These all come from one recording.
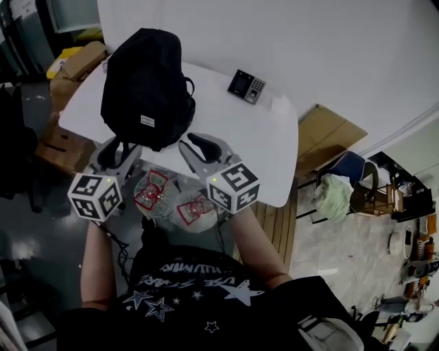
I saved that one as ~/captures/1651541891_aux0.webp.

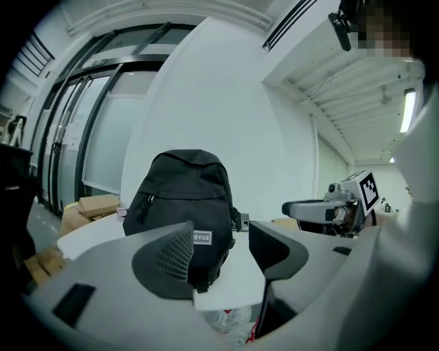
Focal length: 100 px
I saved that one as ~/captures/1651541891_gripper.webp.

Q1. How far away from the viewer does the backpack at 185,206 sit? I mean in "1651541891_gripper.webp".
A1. 23.3cm

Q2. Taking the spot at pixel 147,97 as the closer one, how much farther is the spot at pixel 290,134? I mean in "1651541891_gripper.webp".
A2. 48.5cm

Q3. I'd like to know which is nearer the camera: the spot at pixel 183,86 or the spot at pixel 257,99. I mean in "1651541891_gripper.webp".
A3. the spot at pixel 183,86

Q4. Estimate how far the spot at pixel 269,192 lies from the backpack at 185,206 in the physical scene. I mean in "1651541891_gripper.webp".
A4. 102.8cm

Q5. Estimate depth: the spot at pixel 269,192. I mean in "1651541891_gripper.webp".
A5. 104.5cm

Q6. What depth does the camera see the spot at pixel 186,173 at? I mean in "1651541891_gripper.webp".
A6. 28.1cm

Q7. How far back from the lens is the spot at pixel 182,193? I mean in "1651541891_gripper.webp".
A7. 24.8cm

